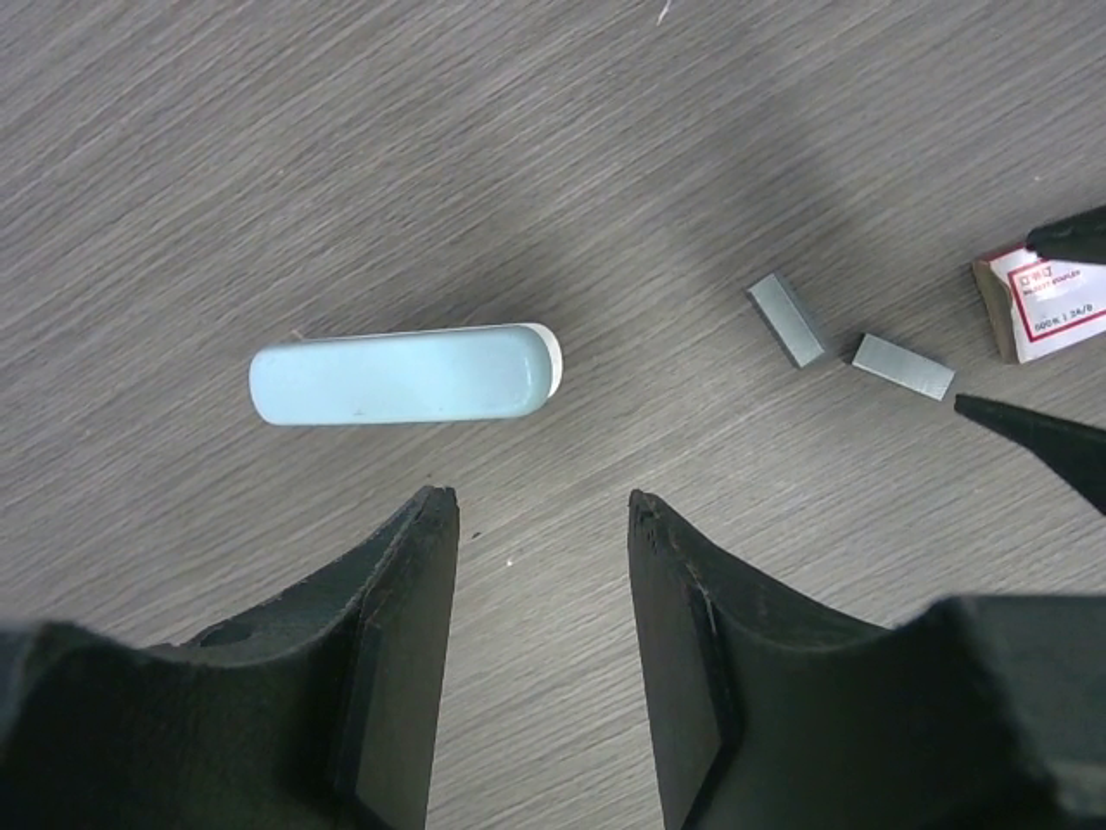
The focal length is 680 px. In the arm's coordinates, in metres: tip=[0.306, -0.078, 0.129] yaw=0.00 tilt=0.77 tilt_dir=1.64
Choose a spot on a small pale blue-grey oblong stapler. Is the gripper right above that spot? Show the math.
Small pale blue-grey oblong stapler: pixel (486, 372)
Spot straight below the gripper: (564, 432)
Error right in the picture ~ -0.021 m
Error up in the picture ~ 0.026 m
Picture right, in the arm's axes = (cos(yaw), sin(yaw)) = (cos(0.00), sin(0.00)) = (1.000, 0.000)
Picture up, in the arm's axes = (-sin(yaw), cos(yaw)) = (0.000, 1.000)
Move = error right * picture right + error up * picture up = -0.021 * (1.000, 0.000) + 0.026 * (0.000, 1.000) = (-0.021, 0.026) m
Target = tip + move = (0.306, -0.078) + (-0.021, 0.026) = (0.285, -0.052) m
Length of the move = sqrt((-0.021)**2 + 0.026**2) = 0.033 m
Lined up (within 0.02 m)? 0.033 >= 0.02, so no
